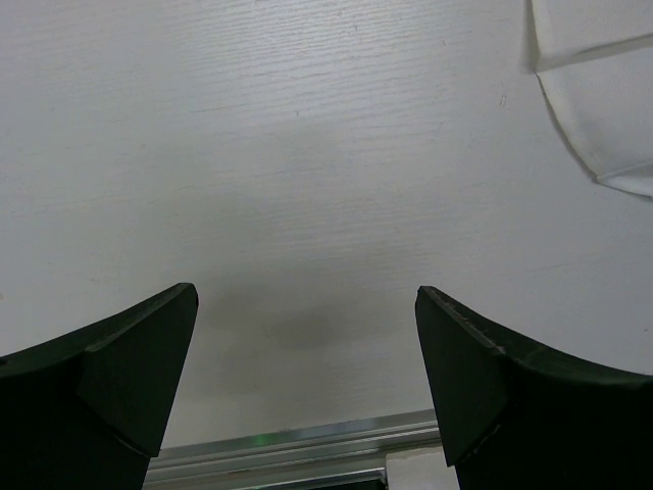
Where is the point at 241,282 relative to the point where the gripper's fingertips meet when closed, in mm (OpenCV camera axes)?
(-43, 4, 103)

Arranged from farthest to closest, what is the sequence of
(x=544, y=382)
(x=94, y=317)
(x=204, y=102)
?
(x=94, y=317), (x=204, y=102), (x=544, y=382)

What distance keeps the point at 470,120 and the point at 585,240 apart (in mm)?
109

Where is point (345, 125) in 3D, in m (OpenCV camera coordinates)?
(0.015, -0.072, 0.233)

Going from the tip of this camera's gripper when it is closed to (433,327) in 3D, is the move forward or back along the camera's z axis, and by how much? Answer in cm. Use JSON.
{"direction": "back", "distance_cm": 2.2}

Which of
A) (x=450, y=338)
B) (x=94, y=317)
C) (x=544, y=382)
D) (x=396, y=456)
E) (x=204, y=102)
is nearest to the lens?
(x=544, y=382)

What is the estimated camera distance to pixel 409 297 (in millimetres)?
260

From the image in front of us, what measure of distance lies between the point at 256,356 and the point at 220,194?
0.357 feet

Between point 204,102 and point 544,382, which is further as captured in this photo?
point 204,102

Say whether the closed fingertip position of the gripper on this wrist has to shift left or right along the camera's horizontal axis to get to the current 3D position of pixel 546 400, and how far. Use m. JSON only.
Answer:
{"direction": "right", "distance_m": 0.042}

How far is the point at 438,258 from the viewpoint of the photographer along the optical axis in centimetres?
25.4

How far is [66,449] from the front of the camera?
7.5cm

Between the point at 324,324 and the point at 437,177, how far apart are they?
11.6 centimetres

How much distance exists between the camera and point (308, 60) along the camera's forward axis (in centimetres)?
22.3

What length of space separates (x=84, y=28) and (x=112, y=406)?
0.700ft

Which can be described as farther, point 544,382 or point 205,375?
point 205,375

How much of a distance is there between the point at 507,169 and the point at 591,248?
7.9cm

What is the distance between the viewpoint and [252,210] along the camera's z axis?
0.796 ft

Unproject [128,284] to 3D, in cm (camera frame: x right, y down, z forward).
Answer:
(-12.0, 2.2, 25.0)

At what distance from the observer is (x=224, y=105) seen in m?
0.227

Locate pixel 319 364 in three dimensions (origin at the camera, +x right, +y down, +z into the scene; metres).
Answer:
(0.001, 0.078, 0.269)

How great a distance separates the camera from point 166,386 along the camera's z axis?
0.123 metres

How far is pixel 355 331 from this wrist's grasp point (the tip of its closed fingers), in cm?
12.4

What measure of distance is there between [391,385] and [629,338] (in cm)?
16.8

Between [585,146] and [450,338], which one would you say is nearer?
[450,338]

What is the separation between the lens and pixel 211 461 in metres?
0.285

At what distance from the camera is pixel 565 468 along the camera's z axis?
0.206 ft
